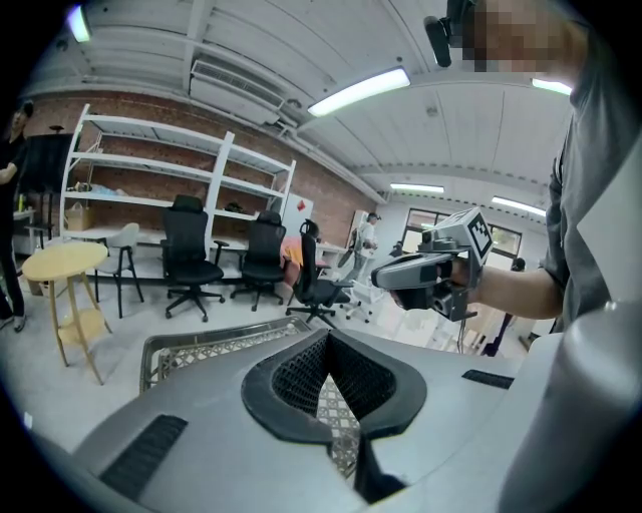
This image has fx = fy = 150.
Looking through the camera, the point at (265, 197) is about 8.3 ft away.
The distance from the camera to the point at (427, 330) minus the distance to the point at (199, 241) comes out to 1.9 ft.
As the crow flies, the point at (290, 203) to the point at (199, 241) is 4.6 ft.
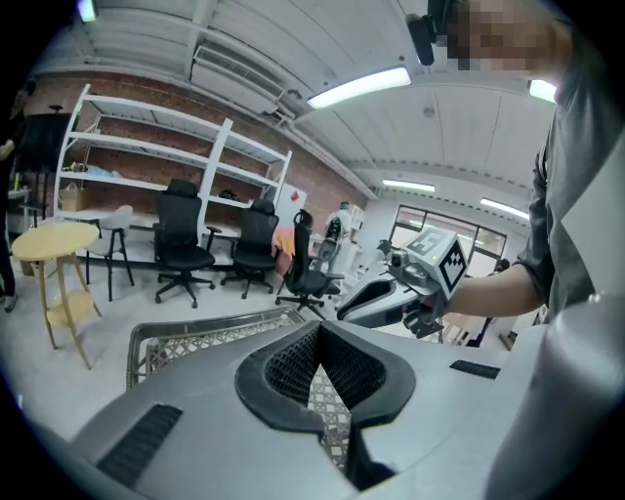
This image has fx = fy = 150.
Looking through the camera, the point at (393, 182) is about 9.6 ft away.
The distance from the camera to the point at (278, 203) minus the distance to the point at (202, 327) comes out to 6.1 ft.
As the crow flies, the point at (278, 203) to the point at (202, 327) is 6.9 ft.
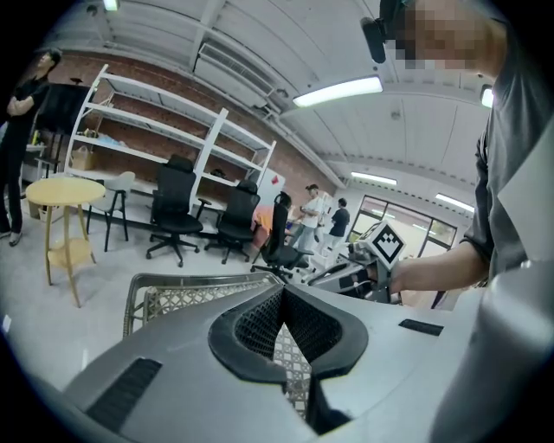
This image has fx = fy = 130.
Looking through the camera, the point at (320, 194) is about 14.0 ft away.
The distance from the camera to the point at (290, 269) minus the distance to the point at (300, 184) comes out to -7.6 ft.
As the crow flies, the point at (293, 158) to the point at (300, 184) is 2.6 ft.
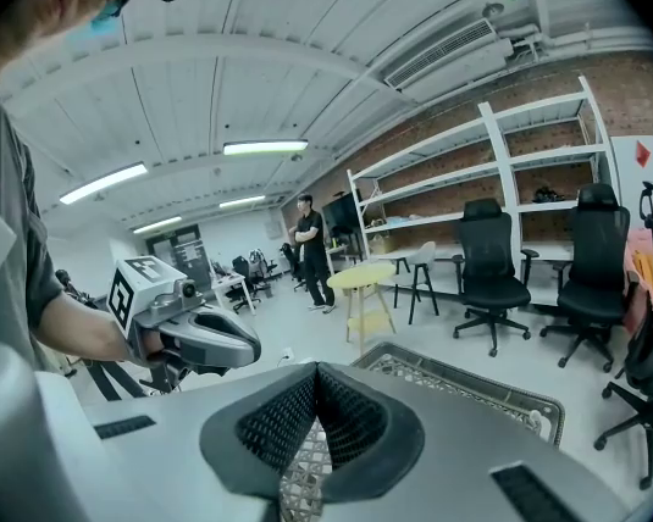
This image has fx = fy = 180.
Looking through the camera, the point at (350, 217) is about 11.7 ft away.
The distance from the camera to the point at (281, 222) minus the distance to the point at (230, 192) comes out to 4.3 ft.
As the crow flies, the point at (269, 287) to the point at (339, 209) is 8.5 ft.
